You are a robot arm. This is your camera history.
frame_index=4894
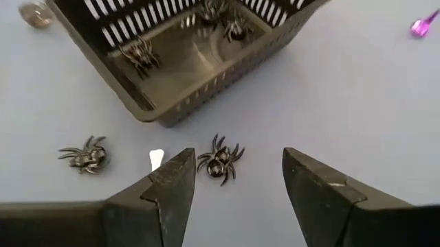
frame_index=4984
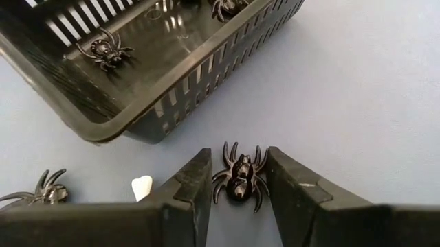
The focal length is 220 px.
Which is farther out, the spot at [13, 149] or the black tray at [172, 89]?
spot at [13, 149]
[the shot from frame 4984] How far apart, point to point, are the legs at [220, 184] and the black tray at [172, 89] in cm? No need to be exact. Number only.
5
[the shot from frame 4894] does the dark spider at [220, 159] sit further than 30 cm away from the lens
No.
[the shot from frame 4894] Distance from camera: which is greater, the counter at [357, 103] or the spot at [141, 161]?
counter at [357, 103]
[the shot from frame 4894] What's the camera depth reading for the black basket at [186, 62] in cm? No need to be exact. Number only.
19
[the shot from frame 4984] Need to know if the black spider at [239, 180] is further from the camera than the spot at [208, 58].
Yes.
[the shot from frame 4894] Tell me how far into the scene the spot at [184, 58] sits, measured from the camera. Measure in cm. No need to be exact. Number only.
19
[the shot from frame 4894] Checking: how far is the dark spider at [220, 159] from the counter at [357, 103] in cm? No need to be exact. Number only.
12
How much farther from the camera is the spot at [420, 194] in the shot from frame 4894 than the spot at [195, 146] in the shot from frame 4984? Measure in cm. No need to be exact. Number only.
3
